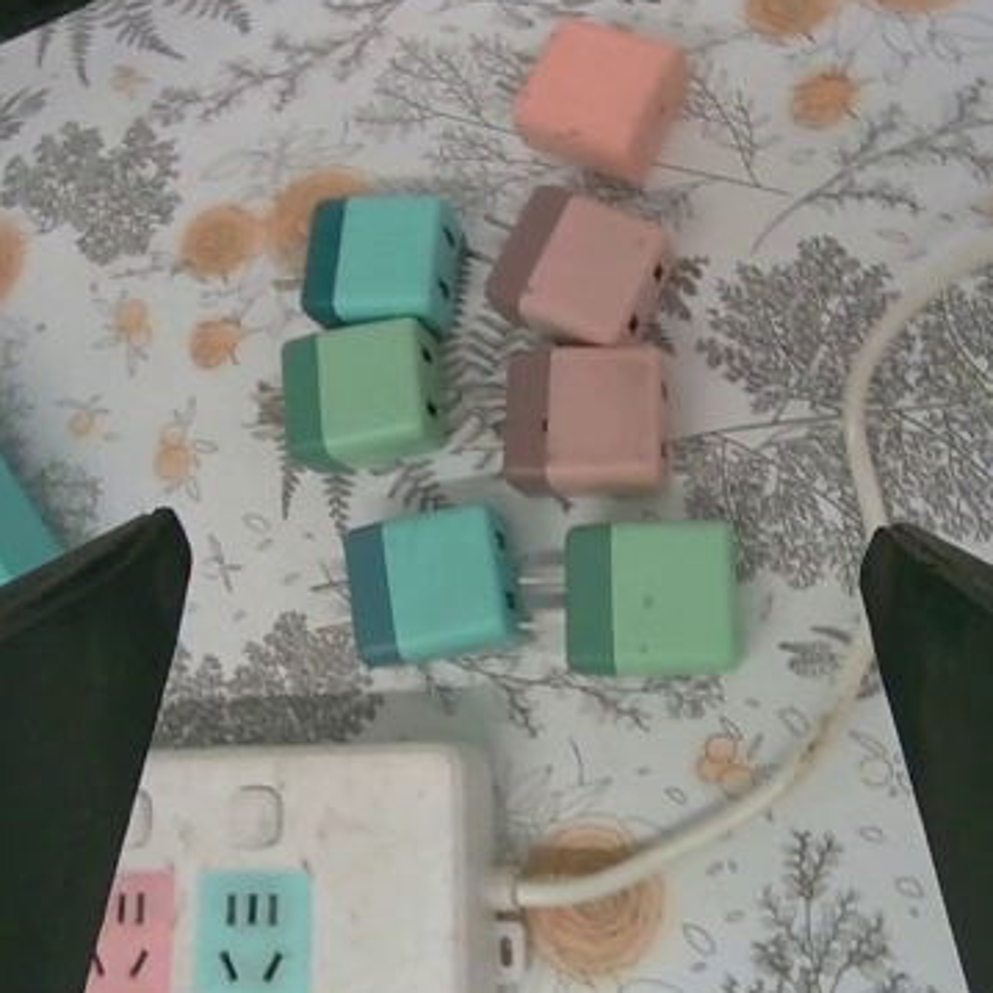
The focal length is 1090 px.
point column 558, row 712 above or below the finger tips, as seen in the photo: below
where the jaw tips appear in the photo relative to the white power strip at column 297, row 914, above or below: above
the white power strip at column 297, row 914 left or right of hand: left
